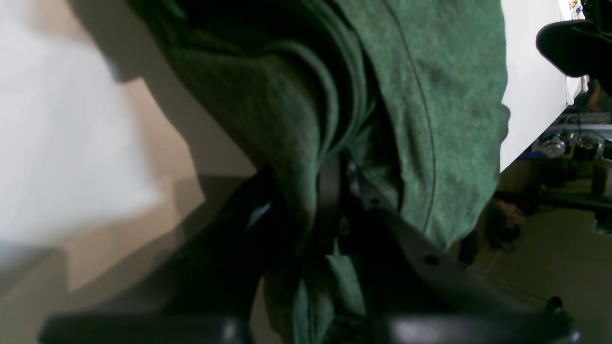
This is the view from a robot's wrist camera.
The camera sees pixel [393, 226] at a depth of 72 millimetres.
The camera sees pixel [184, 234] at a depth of 103 millimetres.
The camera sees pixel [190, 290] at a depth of 54 millimetres.
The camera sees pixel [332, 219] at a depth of 95 millimetres.
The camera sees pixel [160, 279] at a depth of 56 millimetres.
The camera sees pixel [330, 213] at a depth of 94 millimetres.
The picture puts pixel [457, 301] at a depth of 51 millimetres.
